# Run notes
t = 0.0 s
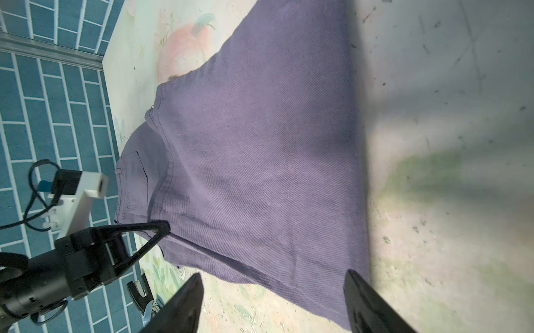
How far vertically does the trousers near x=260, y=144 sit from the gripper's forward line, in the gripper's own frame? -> 3.2 centimeters up
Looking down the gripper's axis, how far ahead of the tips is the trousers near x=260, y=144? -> about 10.3 centimeters
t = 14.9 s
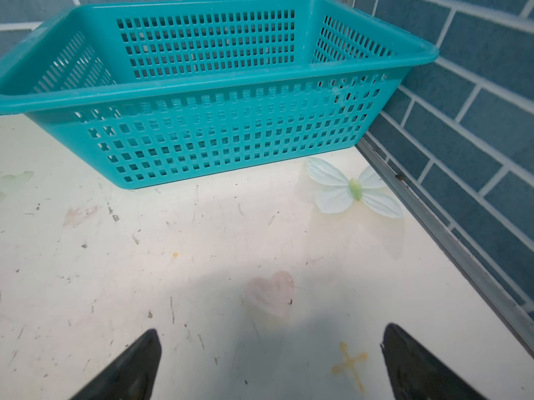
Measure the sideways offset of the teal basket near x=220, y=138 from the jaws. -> 4.1 centimeters to the left
